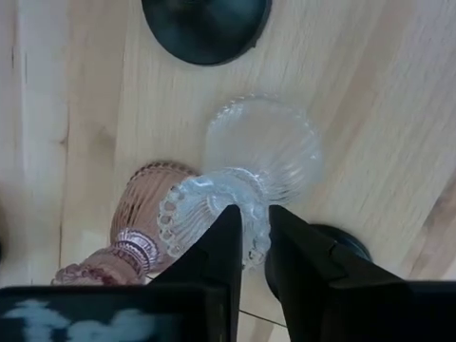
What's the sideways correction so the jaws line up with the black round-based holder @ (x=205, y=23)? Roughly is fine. Left: 2 cm
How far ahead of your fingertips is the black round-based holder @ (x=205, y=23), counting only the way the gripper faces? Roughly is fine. 7 cm
